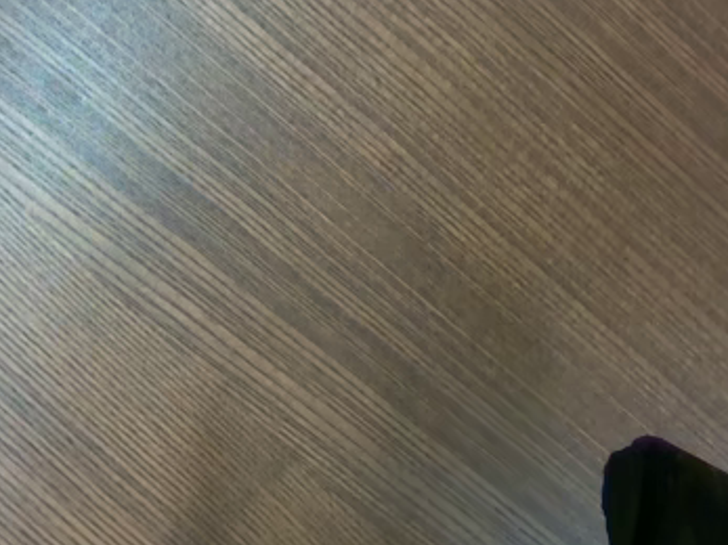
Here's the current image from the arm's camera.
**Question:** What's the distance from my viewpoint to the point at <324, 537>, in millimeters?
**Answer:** 231 mm

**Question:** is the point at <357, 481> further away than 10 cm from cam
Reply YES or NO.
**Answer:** YES

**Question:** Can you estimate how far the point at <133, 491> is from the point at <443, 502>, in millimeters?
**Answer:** 103 mm

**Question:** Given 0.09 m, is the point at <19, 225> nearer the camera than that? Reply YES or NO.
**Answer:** NO

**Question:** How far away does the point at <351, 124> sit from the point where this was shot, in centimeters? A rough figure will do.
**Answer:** 22 cm

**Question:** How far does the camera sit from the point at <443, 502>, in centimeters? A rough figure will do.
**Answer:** 24 cm

